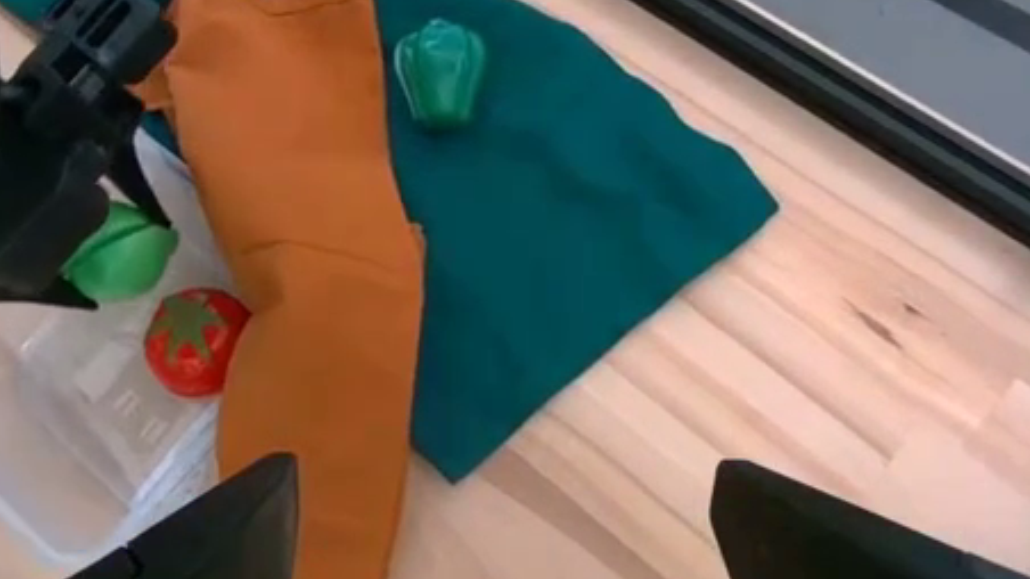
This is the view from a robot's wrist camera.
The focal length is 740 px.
**distance from the teal cloth @ (586, 199) to the orange cloth @ (315, 290)?
A) 0.251 metres B) 0.112 metres C) 0.168 metres**
C)

**Can you estimate how wide the dark green pepper actually is?
A) 0.290 metres B) 0.160 metres C) 0.088 metres D) 0.048 metres**
D)

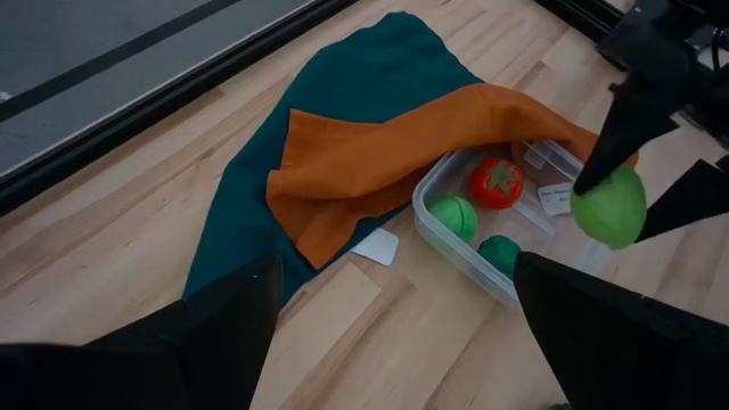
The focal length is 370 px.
**distance from the orange cloth @ (376, 160) to the small white card @ (376, 246)?
A) 0.087 metres B) 0.148 metres**
A)

**Can you estimate how wide the small white card actually is?
A) 0.015 metres B) 0.022 metres C) 0.035 metres D) 0.054 metres**
C)

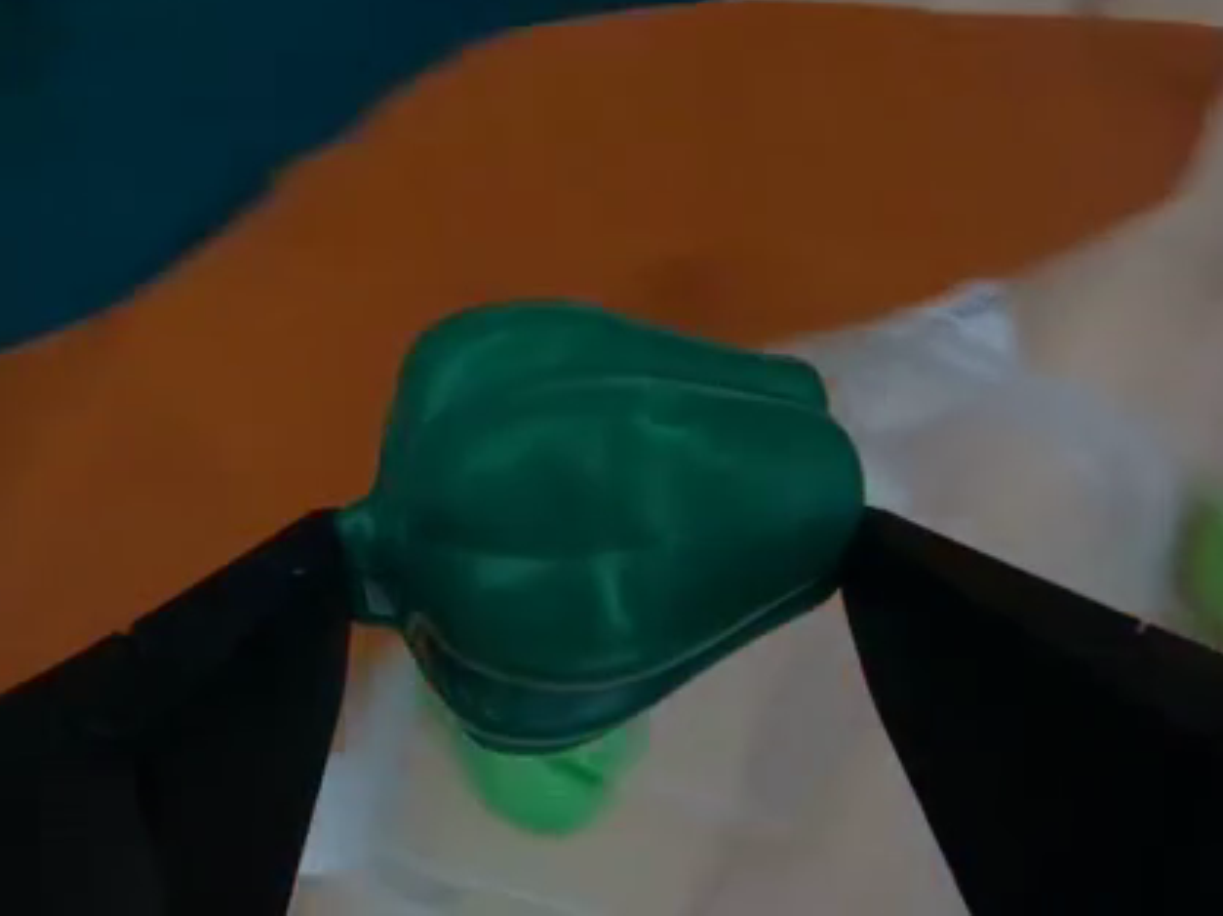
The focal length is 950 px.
**Can you estimate how wide the dark green toy pepper actually is?
A) 0.011 metres B) 0.023 metres C) 0.049 metres D) 0.005 metres**
C)

